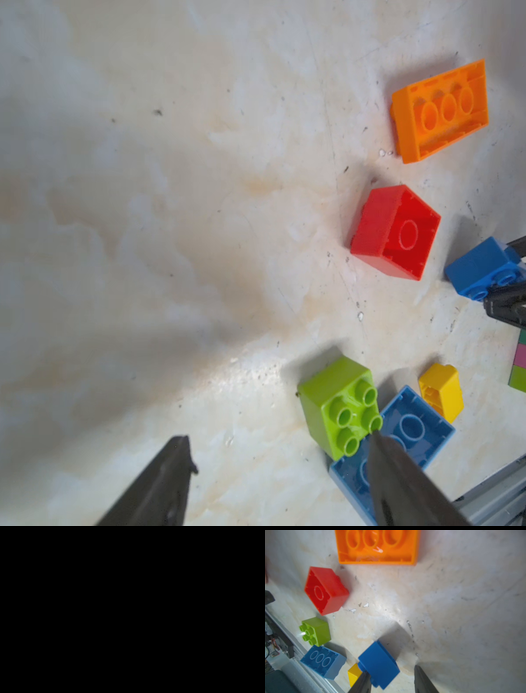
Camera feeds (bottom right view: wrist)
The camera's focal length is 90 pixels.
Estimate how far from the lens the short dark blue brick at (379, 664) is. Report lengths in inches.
3.3 inches
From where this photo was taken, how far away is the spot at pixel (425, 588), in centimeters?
6.8 centimeters
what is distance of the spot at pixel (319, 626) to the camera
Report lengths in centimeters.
13.1 centimeters
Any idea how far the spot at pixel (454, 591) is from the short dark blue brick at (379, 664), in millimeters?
81 millimeters
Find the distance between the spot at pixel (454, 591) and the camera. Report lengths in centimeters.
6.1 centimeters
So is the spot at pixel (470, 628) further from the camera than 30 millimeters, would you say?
yep
